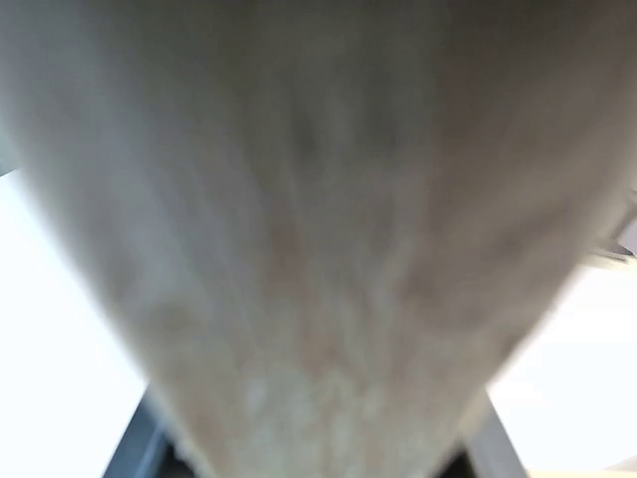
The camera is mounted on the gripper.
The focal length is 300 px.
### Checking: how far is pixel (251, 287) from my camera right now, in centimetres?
approx. 4.5 cm

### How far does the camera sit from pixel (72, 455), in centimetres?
approx. 17.7 cm

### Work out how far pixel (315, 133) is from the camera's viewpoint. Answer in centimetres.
approx. 3.9 cm

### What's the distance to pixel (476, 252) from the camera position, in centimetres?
approx. 4.4 cm

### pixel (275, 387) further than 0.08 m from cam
nope

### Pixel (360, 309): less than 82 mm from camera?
yep

